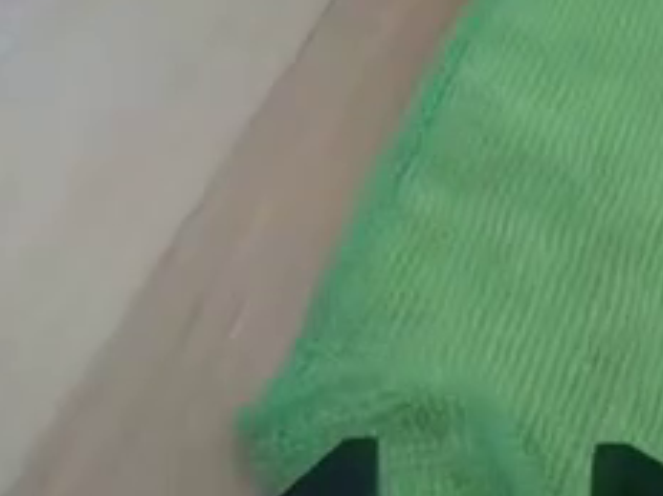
What's the depth of point x=305, y=399 in this frame? (in inches) No need to be exact.
approx. 6 inches

camera to point x=454, y=474 distance pls
(in inches) No need to be exact.
approx. 5 inches

How far would I have to move to get from point x=380, y=78 to point x=454, y=474 in a straight line? (in inches) No need to be exact.
approx. 3 inches

Need the closer of point x=299, y=362 and point x=331, y=96 to the camera.
point x=299, y=362

Which object, point x=569, y=67 or point x=477, y=485, has more distance to the camera?
point x=569, y=67

At what distance from the camera does point x=380, y=78 appear? (in inches) No need to be exact.
approx. 7 inches

